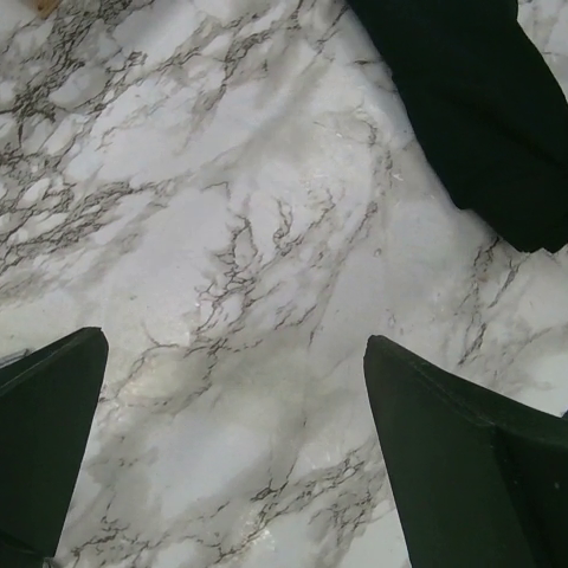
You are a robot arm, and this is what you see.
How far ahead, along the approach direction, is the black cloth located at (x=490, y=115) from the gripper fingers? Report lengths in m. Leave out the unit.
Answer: 0.167
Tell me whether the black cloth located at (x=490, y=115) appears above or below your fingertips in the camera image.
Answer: above
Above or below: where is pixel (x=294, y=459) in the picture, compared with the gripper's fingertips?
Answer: below
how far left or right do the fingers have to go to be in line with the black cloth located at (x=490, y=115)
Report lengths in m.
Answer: 0.149 right
